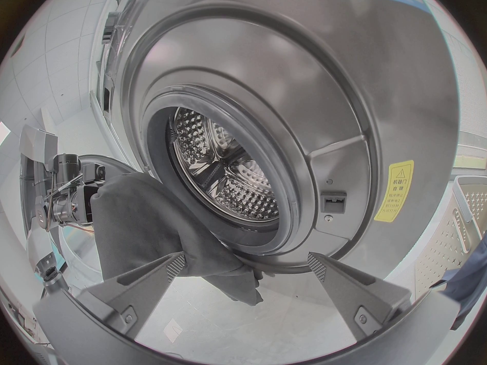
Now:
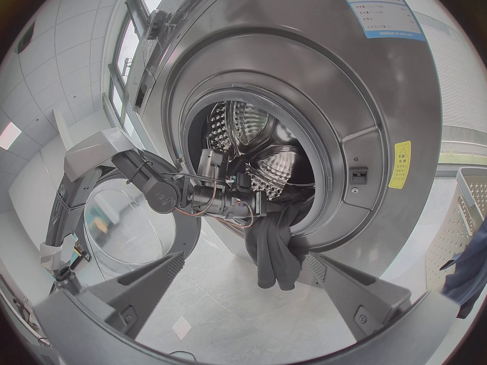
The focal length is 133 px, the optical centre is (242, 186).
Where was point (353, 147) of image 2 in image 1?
[326, 165]
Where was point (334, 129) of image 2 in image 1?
[298, 141]
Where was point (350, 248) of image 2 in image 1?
hidden
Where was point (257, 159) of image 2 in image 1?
[236, 163]
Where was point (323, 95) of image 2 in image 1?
[281, 91]
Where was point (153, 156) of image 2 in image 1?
[120, 163]
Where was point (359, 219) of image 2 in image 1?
[335, 247]
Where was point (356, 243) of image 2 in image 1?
hidden
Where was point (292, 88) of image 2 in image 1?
[239, 84]
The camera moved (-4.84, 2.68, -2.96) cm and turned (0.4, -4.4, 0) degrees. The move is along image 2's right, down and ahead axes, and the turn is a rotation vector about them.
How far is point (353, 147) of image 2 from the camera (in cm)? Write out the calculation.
Same point in image 1: (326, 165)
Lens distortion: too large to triangulate
Estimated depth: about 11.4 cm
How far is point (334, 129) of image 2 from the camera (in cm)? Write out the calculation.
Same point in image 1: (298, 141)
Lens distortion: too large to triangulate
Estimated depth: about 11.7 cm
